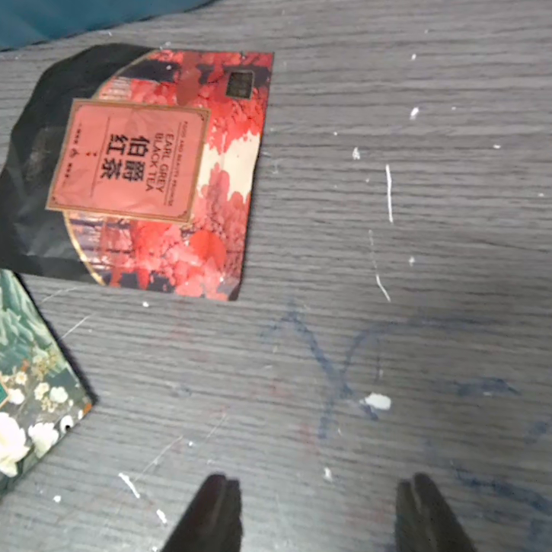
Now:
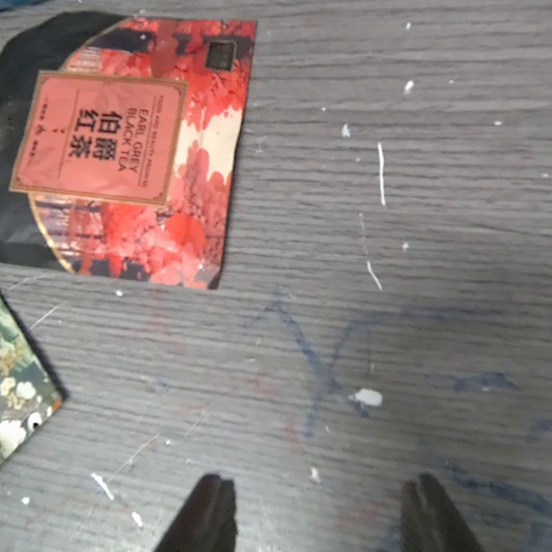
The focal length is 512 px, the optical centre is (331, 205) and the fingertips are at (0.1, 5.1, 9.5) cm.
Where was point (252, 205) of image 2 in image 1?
[269, 222]
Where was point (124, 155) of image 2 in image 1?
[151, 176]
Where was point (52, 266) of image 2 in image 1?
[84, 279]
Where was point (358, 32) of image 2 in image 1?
[367, 62]
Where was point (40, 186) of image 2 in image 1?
[74, 205]
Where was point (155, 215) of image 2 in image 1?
[180, 231]
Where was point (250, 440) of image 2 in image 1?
[267, 442]
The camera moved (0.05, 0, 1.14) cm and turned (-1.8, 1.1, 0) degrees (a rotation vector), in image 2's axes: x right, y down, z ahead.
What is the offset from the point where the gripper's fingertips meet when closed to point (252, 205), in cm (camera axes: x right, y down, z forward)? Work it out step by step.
In image 1: (269, 222)
Lens distortion: small
Without the rotation = (269, 222) rotated by (1.8, -1.1, 0) degrees = (259, 206)
Shift in x = 259 - 252 = 7 px, too small to triangulate
Depth ≈ 15.1 cm
Right of the camera = (x - centre x) × depth / focal length = (252 - 331) × 15.1 / 512 = -2.3 cm
Down from the camera = (y - centre y) × depth / focal length = (205 - 205) × 15.1 / 512 = 0.0 cm
From the fingertips = (right, down, depth) - fingertips = (-2.3, 0.0, 15.1) - (0.1, 5.1, 9.5) = (-2.4, -5.1, 5.6) cm
Would closing now pinch that exact spot? no
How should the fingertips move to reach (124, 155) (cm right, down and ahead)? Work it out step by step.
In image 1: (151, 176)
Lens distortion: small
Without the rotation = (151, 176) rotated by (1.8, -1.1, 0) degrees = (139, 160)
Shift in x = 139 - 124 = 15 px
Pixels from centre = 139 - 331 = -192 px
Depth = (focal length × move right - pixels from centre × move ahead) / shift = (512 × 0.05 - (-192) × 1.14) / 15 = (25.6 - (-218.88)) / 15 = 244.48 / 15 = 16.3 cm
Right of the camera = (x - centre x) × depth / focal length = (124 - 331) × 16.3 / 512 = -6.6 cm
Down from the camera = (y - centre y) × depth / focal length = (155 - 205) × 16.3 / 512 = -1.6 cm
From the fingertips = (right, down, depth) - fingertips = (-6.6, -1.6, 16.3) - (0.1, 5.1, 9.5) = (-6.7, -6.7, 6.8) cm
Would closing now pinch that exact spot? no
